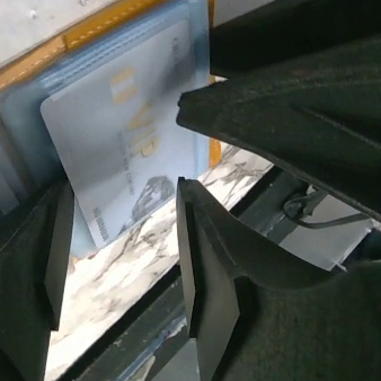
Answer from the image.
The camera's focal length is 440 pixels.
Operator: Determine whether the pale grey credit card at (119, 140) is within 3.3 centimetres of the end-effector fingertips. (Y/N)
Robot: Y
